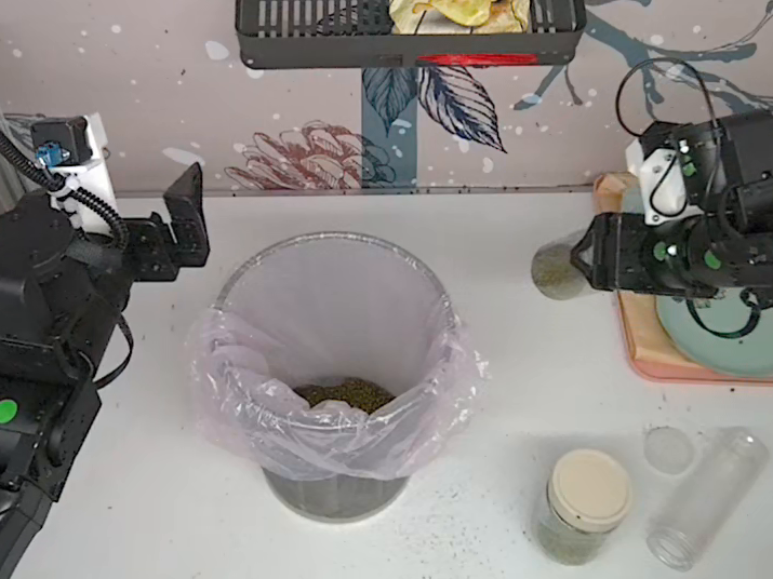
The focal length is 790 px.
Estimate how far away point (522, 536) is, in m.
0.890
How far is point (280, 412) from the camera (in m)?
0.688
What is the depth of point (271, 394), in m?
0.714
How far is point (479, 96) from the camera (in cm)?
118.0
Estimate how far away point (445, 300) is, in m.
0.772
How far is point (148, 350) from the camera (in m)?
0.654
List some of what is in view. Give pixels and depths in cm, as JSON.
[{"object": "tall clear bean jar", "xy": [671, 542], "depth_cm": 85.0}, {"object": "beige lidded bean jar", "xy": [589, 492], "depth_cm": 77.1}, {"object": "mesh waste bin", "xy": [345, 497], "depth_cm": 85.0}, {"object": "mung beans in bin", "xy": [356, 392], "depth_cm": 99.7}]
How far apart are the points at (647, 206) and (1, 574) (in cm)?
54.3
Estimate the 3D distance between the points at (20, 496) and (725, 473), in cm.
79.8
